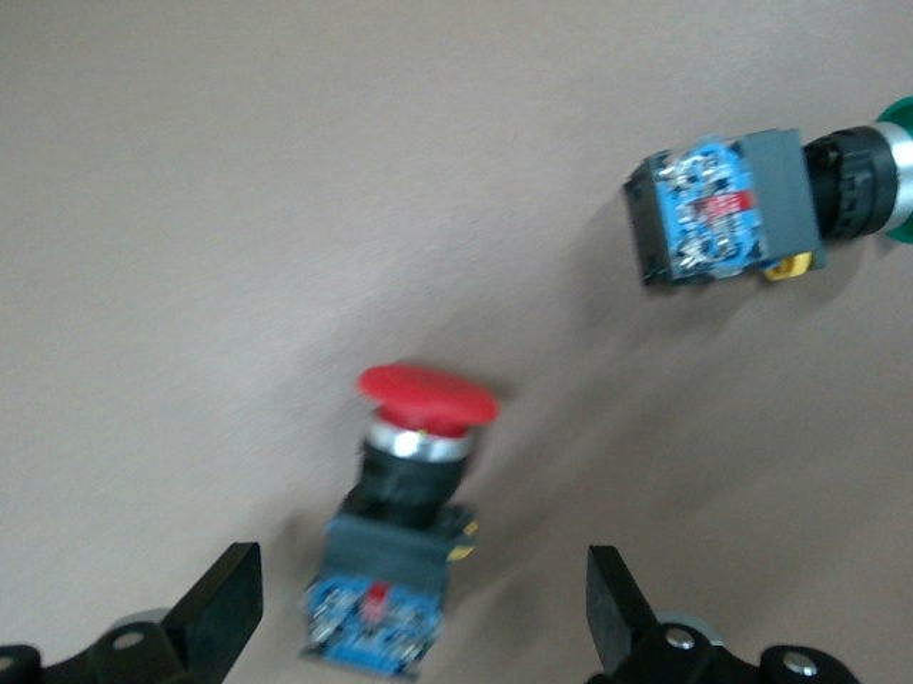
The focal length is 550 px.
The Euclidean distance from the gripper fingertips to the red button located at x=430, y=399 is 0.06 meters.
